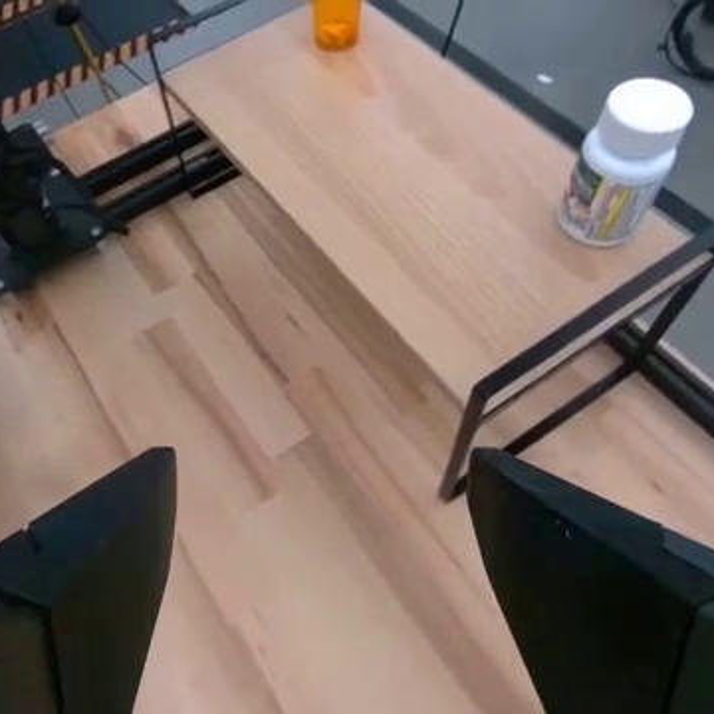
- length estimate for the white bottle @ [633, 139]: 10.1 centimetres.
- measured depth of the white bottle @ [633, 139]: 35.1 centimetres.
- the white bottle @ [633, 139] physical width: 5.0 centimetres.
